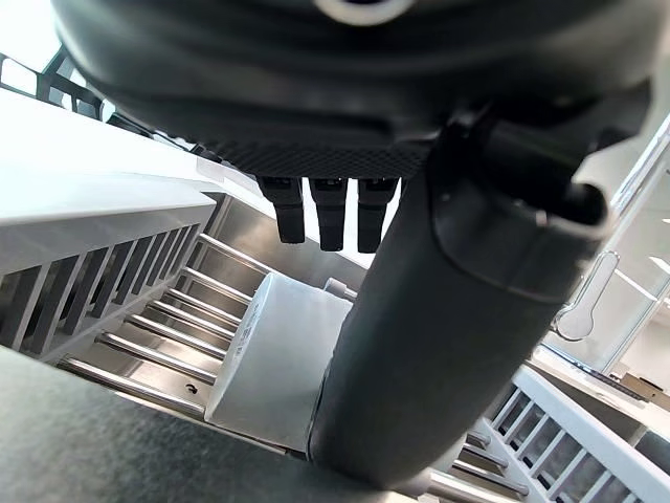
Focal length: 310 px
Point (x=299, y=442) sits 4 inches from the camera.
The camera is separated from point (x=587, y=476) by 9 inches.
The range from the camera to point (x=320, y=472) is 3 inches.
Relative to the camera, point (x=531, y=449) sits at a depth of 11 inches.
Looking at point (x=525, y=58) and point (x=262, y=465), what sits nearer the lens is point (x=525, y=58).
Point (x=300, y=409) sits 4 inches from the camera.
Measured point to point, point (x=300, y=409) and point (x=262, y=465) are 2 inches apart.
